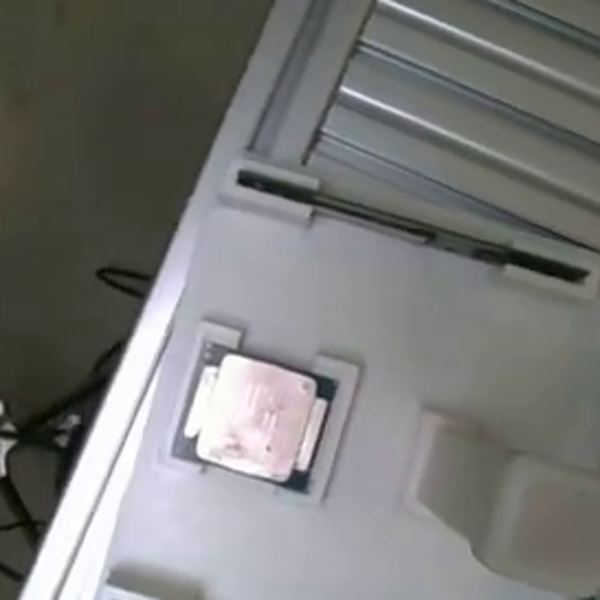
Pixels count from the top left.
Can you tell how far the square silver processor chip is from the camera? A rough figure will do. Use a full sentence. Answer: The z-distance from the camera to the square silver processor chip is 13 inches.
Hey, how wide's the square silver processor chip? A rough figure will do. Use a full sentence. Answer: The square silver processor chip measures 2 inches across.
